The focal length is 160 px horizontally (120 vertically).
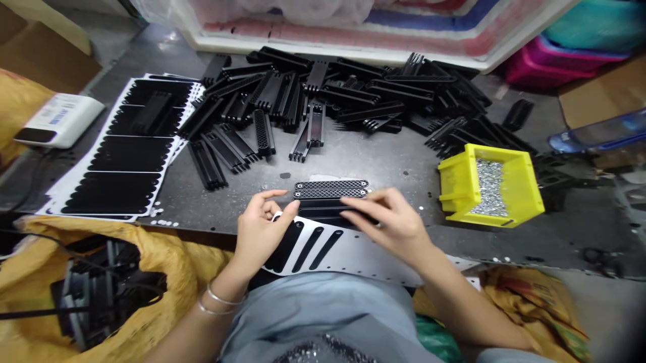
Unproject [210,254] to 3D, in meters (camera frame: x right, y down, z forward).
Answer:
(-0.255, 0.227, 0.384)

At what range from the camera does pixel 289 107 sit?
13.18 inches

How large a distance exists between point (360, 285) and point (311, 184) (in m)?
0.269

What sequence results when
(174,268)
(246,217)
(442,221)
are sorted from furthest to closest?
(442,221) → (174,268) → (246,217)

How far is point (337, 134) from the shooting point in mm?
366

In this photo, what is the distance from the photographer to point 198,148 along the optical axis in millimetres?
324

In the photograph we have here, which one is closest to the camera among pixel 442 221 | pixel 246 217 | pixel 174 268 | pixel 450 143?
pixel 246 217

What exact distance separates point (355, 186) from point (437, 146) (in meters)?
0.249

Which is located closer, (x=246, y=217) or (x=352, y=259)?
(x=246, y=217)

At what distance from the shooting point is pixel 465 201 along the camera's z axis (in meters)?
0.273

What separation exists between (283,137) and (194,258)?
0.401 m

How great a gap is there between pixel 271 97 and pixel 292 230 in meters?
0.350

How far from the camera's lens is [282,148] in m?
0.346

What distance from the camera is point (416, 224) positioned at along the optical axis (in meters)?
0.180

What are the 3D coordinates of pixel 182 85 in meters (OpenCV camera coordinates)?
(-0.309, -0.293, 0.368)

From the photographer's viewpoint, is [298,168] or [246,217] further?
[298,168]

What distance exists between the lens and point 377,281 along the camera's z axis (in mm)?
325

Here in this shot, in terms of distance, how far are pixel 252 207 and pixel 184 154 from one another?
0.776 feet

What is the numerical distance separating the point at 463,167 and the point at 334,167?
0.232 metres

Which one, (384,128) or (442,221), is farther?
(384,128)

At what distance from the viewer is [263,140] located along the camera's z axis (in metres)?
0.288

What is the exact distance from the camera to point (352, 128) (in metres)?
0.374

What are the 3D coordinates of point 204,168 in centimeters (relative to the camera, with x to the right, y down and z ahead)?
(-21.9, -3.6, 31.2)
